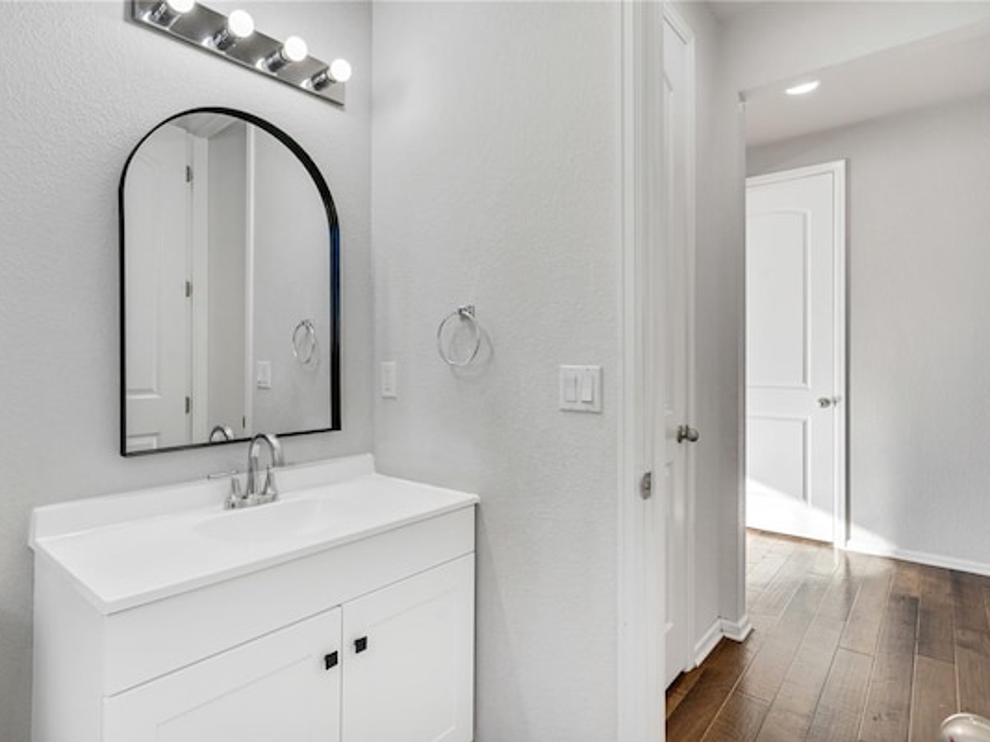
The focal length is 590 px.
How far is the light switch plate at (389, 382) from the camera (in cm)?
184.5
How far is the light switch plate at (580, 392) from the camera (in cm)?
138.2
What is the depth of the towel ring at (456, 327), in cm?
160.7
